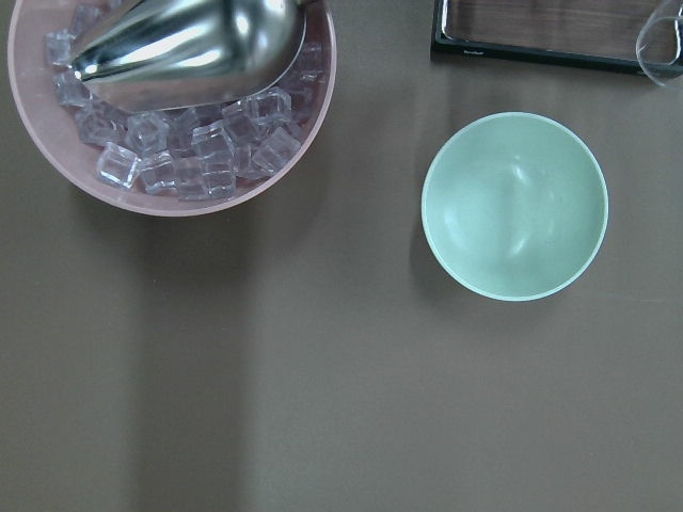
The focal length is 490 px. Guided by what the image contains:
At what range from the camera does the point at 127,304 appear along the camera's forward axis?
394 mm

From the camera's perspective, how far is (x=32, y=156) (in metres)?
0.392

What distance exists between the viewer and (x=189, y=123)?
340 millimetres

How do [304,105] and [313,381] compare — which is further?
[313,381]

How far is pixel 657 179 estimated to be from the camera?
0.416 meters

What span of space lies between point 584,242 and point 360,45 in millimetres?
236

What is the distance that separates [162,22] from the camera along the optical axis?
11.71 inches

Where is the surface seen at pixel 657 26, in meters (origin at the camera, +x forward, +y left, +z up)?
(0.404, -0.260, 0.188)

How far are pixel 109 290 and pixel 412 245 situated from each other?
246mm

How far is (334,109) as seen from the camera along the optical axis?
40.5cm

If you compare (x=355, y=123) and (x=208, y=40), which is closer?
(x=208, y=40)

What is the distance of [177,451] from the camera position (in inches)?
15.53

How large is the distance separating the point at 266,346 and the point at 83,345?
144 millimetres

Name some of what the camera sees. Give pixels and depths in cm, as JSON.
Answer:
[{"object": "green bowl", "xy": [515, 206], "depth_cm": 40.2}]

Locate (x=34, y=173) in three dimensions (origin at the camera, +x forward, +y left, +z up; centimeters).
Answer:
(39.1, 24.5, 6.5)

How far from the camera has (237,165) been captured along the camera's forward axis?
1.123 ft

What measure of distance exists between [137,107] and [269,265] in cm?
15.0

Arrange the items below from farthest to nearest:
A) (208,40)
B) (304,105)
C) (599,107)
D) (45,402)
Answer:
(599,107) → (45,402) → (304,105) → (208,40)
